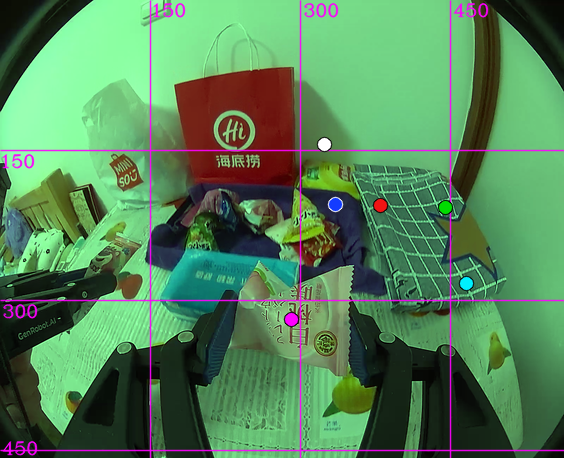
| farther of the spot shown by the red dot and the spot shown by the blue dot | the spot shown by the blue dot |
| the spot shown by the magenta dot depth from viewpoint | 9.8 centimeters |
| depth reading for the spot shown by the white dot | 48.2 centimeters |
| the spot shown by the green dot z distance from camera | 37.1 centimeters |
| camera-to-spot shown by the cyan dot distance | 25.9 centimeters |
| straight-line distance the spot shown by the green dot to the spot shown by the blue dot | 24.8 centimeters |
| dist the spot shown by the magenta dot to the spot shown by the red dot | 31.6 centimeters |
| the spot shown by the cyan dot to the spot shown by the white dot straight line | 42.6 centimeters |
